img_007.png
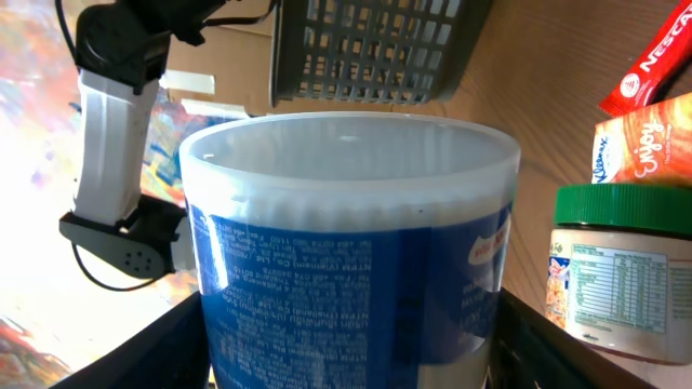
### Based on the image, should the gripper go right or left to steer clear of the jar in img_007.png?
left

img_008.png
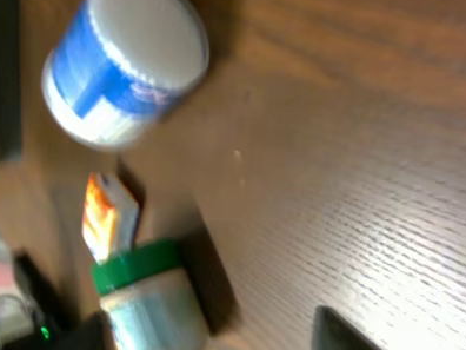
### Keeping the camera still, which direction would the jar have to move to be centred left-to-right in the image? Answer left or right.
right

